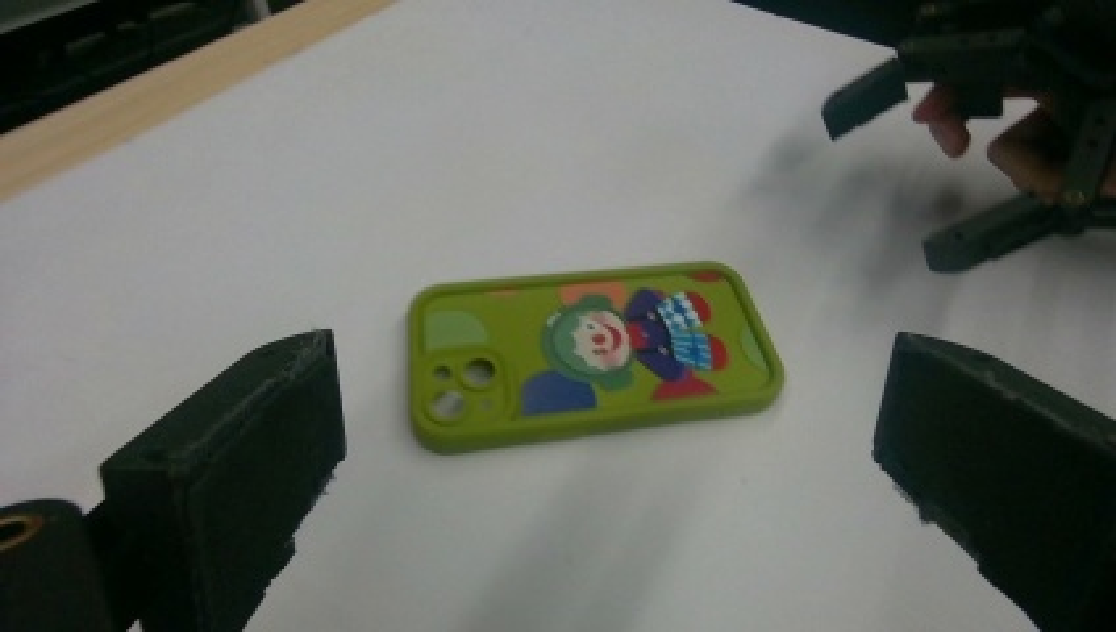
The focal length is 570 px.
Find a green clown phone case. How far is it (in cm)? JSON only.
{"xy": [556, 356], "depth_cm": 23.4}
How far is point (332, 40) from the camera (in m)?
0.399
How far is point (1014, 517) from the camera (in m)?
0.070
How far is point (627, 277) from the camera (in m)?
0.263
